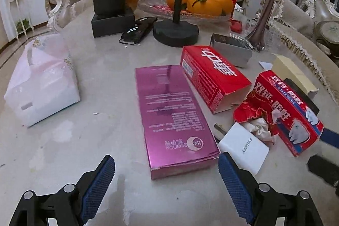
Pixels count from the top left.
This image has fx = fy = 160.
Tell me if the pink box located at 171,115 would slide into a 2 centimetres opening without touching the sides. No
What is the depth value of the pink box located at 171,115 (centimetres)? From the viewpoint of this photo, the pink box located at 171,115 is 13.7 centimetres away.
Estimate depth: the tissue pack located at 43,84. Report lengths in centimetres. The camera's distance to the tissue pack located at 43,84 comes out to 13.2 centimetres.
